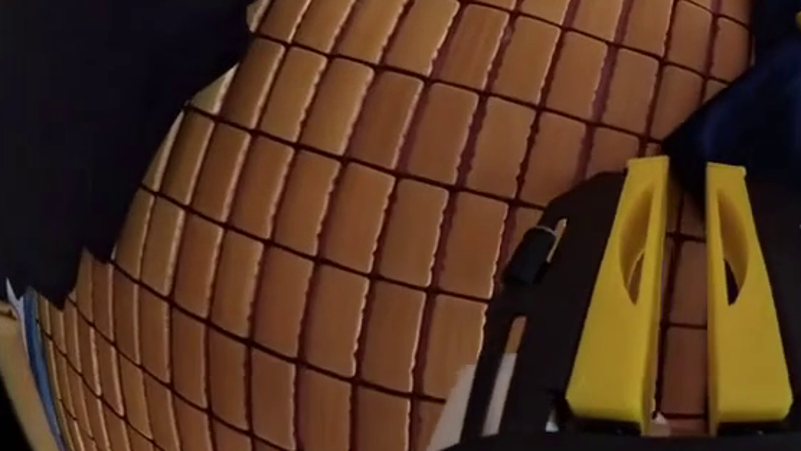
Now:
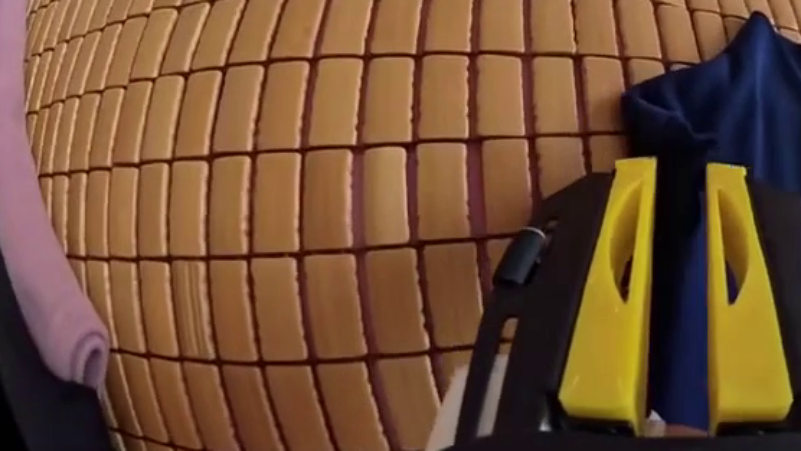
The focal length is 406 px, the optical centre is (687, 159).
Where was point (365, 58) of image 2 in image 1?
out of view
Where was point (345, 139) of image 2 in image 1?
out of view
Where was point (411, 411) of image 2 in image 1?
[622, 102]
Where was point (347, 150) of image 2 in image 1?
out of view
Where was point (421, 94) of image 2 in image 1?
out of view
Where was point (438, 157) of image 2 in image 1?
out of view
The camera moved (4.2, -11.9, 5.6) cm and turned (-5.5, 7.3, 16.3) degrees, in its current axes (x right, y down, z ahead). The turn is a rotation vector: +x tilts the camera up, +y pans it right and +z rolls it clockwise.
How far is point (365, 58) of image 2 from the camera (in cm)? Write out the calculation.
In image 1: out of view, so can't triangulate
Depth by eye ≈ 13.3 cm
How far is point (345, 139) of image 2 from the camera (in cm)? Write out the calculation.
In image 1: out of view, so can't triangulate
Depth by eye ≈ 12.2 cm
